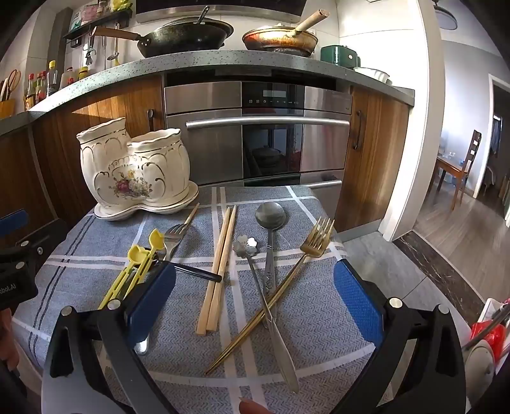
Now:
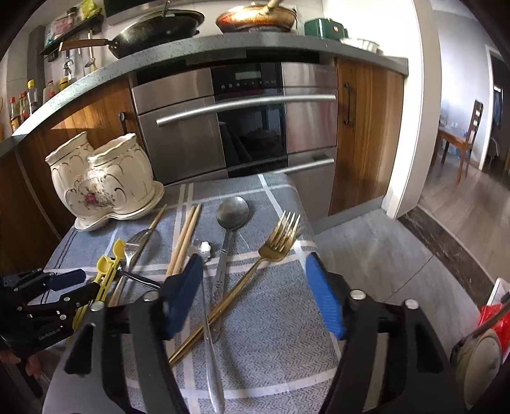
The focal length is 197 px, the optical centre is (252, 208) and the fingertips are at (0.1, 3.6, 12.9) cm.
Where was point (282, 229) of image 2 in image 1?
[318, 231]
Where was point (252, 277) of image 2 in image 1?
[299, 269]
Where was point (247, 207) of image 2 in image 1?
[283, 211]
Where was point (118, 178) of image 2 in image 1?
[161, 168]
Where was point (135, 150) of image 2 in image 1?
[179, 145]
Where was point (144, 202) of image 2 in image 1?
[179, 198]
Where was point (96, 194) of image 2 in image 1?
[131, 182]
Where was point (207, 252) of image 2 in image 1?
[254, 247]
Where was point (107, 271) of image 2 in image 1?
[141, 261]
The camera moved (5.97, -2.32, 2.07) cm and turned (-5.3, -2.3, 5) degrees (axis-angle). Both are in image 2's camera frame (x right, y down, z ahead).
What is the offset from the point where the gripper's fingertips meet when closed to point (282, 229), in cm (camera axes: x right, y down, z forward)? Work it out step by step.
Match in image 1: (318, 231)
Lens distortion: small
Without the rotation = (318, 231) rotated by (5.3, 2.3, -5) degrees = (328, 207)
Disparity in x = 328 - 282 = 46 px
Pixels from centre = 328 - 252 = 76 px
Depth = (focal length · move right - pixels from centre · move ahead) / disparity = (197 · 5.97 - 76 · 2.07) / 46 = (1176.09 - 157.32) / 46 = 1018.77 / 46 = 22.1 cm
Right of the camera = (x - centre x) · depth / focal length = (282 - 252) · 22.1 / 197 = 3.4 cm
Down from the camera = (y - centre y) · depth / focal length = (229 - 208) · 22.1 / 197 = 2.4 cm
From the fingertips = (right, down, depth) - fingertips = (3.4, 2.4, 22.1) - (0.1, 3.6, 12.9) = (3.3, -1.2, 9.2) cm
Would closing now pinch that exact spot? no
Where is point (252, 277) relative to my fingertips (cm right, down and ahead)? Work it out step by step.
Match in image 1: (299, 269)
Lens distortion: small
Without the rotation = (299, 269) rotated by (5.3, 2.3, -5) degrees = (311, 246)
Disparity in x = 311 - 252 = 59 px
Pixels from centre = 311 - 252 = 59 px
Depth = (focal length · move right - pixels from centre · move ahead) / disparity = (197 · 5.97 - 59 · 2.07) / 59 = (1176.09 - 122.13) / 59 = 1053.96 / 59 = 17.9 cm
Right of the camera ≈ 0.0 cm
Down from the camera ≈ 6.5 cm
From the fingertips = (right, down, depth) - fingertips = (0.0, 6.5, 17.9) - (0.1, 3.6, 12.9) = (-0.1, 2.9, 5.0) cm
Would closing now pinch that exact spot? no
